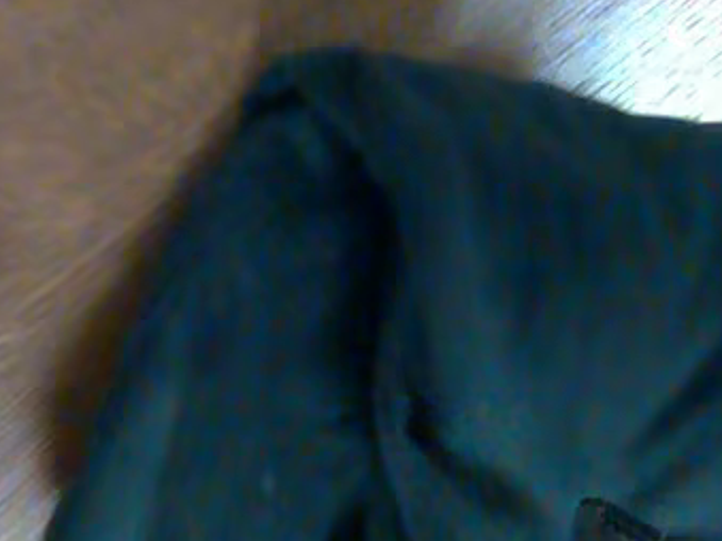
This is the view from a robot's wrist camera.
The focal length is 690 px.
Could you estimate how far pixel 629,150 is from the camera? Use a full sentence.
Answer:
By my estimate, pixel 629,150 is 16 cm from the camera.
How much farther from the camera is pixel 659,37 than pixel 41,518? Use a full sentence.
Answer:
The range offset of pixel 659,37 beyond pixel 41,518 is 6 cm.
Who's farther from the camera here, pixel 365,333 or pixel 556,64? Use a full sentence.
Answer:
In terms of distance to the camera, between pixel 365,333 and pixel 556,64 the larger belongs to pixel 556,64.
How far is pixel 141,286 from me, looking through this camera? Use a full sentence.
Answer:
The distance from the camera to pixel 141,286 is 13 cm.
Tell me the distance between the camera and pixel 625,186. Use a full sentence.
Answer:
The z-distance from the camera to pixel 625,186 is 16 cm.
How distant is pixel 141,286 from pixel 556,64? Use a full sentence.
Answer:
The distance from pixel 556,64 to pixel 141,286 is 11 cm.
